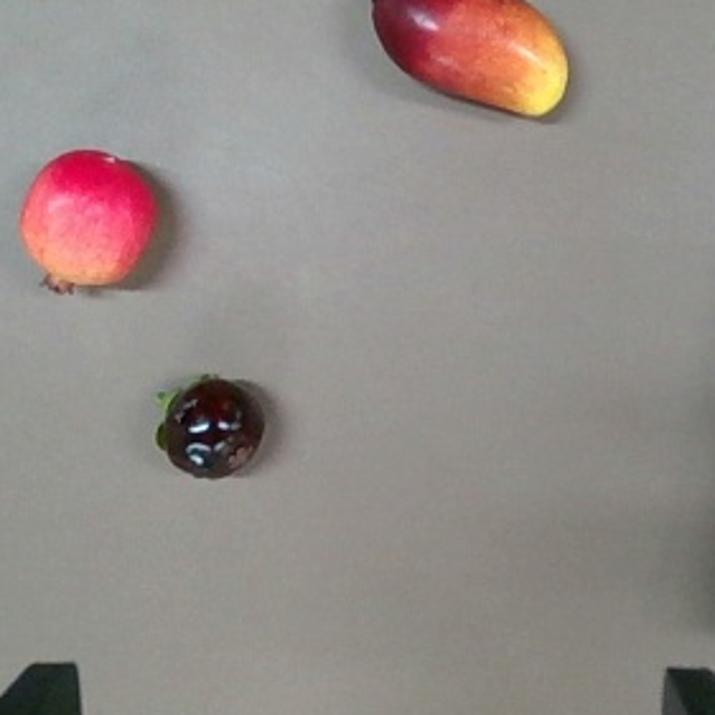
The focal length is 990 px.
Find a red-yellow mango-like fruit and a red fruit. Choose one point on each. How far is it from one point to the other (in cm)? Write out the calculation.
Red-yellow mango-like fruit: at (456, 31), depth ≈ 55.2 cm
Red fruit: at (87, 220), depth ≈ 55.4 cm
Offset in the image plane ≈ 23.3 cm
Depth offset = 55.4 - 55.2 = 0.2 cm
Straight-line distance = √(offset in the image plane² + depth offset²) = √(23.3² + 0.2²) = 23.3 cm
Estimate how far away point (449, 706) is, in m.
0.646
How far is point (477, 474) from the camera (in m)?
0.631
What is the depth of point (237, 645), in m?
0.645
